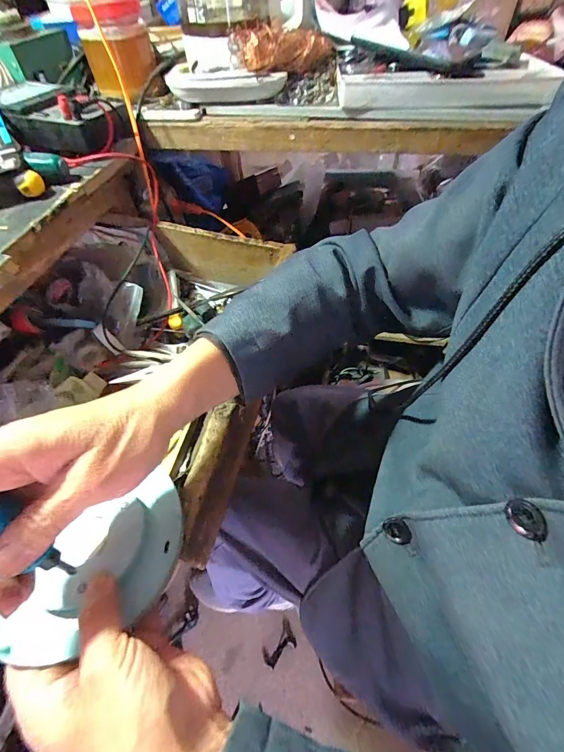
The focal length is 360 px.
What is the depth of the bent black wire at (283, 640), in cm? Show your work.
Opposite edges: (291, 627), (266, 665)
Physical span ≈ 10.4 cm
Span in pixels = √((291 − 266)² + (665 − 627)²) = 45 px
Distance = focal length × physical span / span in pixels = 360 × 10.4 / 45 = 83.2 cm
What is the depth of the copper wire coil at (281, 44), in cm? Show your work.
Opposite edges: (229, 47), (334, 48)
Physical span ≈ 14.1 cm
Span in pixels = √((334 − 229)² + (48 − 47)²) = 105 px
Distance = focal length × physical span / span in pixels = 360 × 14.1 / 105 = 48.3 cm
